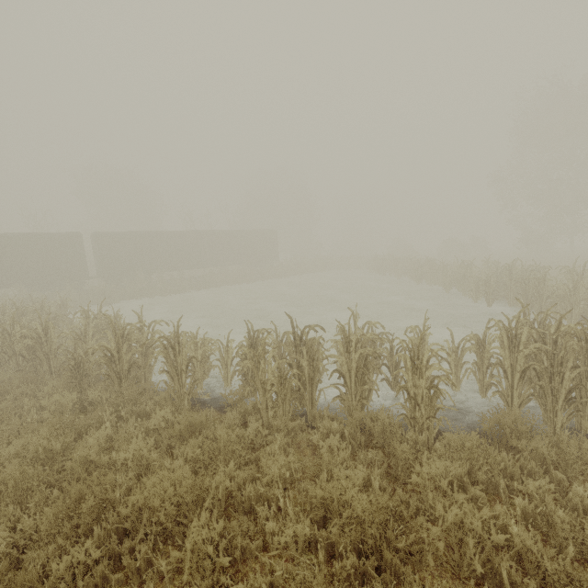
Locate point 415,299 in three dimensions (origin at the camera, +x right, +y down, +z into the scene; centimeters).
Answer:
(707, 29, 1708)

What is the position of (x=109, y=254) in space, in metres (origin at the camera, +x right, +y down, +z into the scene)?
(-15.41, -3.34, 24.59)

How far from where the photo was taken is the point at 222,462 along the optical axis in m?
4.13

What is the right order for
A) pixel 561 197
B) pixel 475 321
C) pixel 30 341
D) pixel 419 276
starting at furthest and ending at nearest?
1. pixel 561 197
2. pixel 419 276
3. pixel 475 321
4. pixel 30 341

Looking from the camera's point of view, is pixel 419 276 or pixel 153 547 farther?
pixel 419 276

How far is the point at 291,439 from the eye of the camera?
5.03m

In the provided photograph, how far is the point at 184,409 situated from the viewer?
5.66 meters

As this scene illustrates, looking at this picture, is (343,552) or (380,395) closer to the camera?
(343,552)

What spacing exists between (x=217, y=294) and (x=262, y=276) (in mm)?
6185

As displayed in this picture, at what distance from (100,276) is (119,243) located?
3.43 meters

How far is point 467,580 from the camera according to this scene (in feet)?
9.21

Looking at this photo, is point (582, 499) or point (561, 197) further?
point (561, 197)

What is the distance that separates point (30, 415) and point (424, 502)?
23.9 ft

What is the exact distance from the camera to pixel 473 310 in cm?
1330

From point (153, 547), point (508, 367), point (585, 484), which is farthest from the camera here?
point (508, 367)

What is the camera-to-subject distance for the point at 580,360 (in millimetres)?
4562

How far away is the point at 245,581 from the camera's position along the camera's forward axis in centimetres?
274

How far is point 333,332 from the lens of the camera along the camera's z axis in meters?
12.5

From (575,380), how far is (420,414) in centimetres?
264
